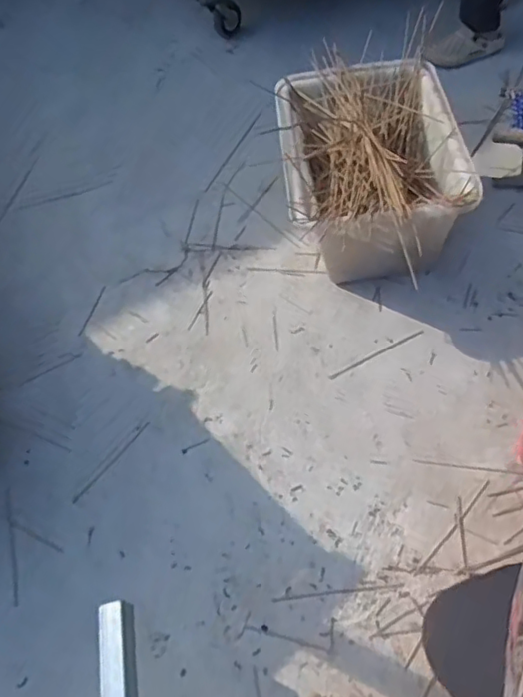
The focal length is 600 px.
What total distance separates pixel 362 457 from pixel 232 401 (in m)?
0.34

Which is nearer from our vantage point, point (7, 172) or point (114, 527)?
point (114, 527)

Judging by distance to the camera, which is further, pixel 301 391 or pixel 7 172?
pixel 7 172

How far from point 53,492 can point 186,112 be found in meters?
1.32

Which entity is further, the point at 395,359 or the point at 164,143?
the point at 164,143

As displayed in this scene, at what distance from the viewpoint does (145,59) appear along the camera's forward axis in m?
2.22

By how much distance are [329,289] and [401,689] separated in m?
0.88

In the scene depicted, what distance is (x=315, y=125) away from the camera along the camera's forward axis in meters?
1.51

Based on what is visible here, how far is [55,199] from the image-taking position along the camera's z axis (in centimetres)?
193.0

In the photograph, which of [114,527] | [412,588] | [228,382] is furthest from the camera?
[228,382]

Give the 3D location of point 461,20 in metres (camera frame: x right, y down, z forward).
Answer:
(0.676, -1.108, 1.865)

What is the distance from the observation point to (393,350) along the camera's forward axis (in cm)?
146.0

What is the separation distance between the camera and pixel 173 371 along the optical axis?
5.014ft

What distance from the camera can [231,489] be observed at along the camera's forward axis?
4.439 ft

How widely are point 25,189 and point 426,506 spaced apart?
1.56 meters

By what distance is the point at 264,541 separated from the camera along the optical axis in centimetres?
129.0

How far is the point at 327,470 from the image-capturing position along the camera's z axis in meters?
1.34

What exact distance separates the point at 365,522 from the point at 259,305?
602 millimetres

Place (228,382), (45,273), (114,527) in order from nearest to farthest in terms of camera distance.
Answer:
(114,527) < (228,382) < (45,273)

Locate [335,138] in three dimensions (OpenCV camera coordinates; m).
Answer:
(0.190, -0.534, 1.458)

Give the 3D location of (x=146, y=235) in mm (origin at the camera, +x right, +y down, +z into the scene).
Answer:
(-330, -340, 1770)

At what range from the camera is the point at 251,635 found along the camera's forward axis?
1.21 meters

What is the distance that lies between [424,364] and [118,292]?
0.84 m
